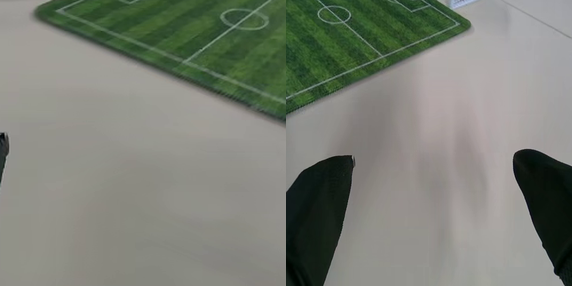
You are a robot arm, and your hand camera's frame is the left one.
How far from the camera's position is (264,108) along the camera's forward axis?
0.23 metres

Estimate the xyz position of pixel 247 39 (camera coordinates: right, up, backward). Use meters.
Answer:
(0.067, 0.067, -0.290)

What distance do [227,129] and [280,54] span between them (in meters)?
0.09

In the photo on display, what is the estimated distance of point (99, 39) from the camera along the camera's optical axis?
0.27 m

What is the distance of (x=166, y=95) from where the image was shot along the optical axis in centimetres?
23.5

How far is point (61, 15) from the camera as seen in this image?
0.964 ft

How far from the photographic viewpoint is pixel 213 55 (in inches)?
10.61

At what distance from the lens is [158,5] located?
32.0cm

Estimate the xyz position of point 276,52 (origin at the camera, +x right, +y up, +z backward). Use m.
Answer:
(0.082, 0.056, -0.279)

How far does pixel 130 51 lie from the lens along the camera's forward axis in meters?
0.27

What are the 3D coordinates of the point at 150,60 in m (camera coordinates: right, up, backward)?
(0.004, 0.048, -0.259)

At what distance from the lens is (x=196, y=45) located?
278mm

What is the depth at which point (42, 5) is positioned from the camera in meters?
0.30
